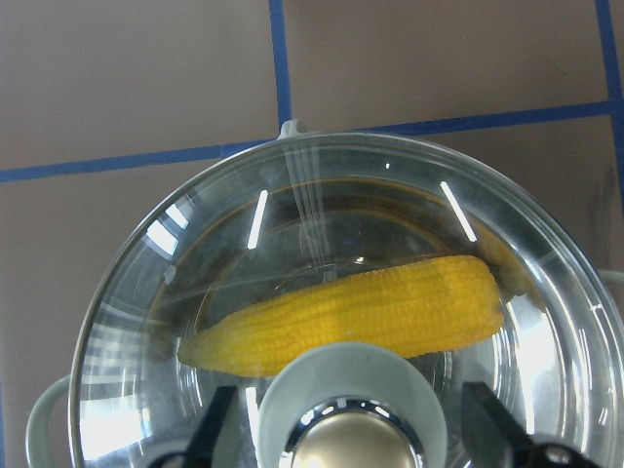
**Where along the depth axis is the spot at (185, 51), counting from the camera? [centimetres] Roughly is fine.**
approx. 34 cm

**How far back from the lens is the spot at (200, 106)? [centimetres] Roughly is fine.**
approx. 34 cm

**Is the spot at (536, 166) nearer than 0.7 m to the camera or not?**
yep

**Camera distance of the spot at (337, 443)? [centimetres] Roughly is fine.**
approx. 14 cm

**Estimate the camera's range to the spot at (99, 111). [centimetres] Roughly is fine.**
approx. 35 cm

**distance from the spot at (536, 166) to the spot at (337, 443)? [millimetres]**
approx. 265 mm

